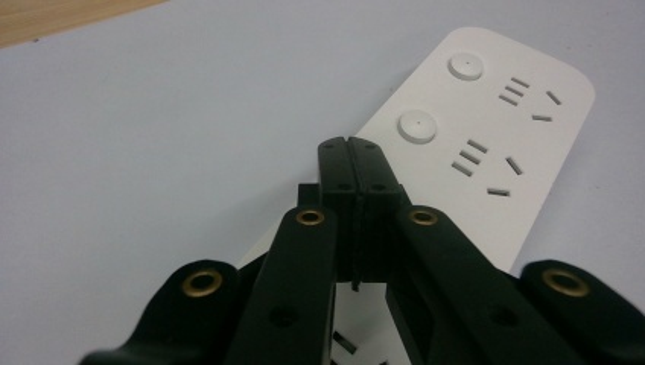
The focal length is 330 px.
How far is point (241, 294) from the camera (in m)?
0.062
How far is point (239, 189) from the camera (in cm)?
14.8
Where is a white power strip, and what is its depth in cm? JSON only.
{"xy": [473, 130], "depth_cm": 12.5}
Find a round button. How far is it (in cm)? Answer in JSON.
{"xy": [417, 123], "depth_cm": 12.4}
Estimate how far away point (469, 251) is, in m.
0.065
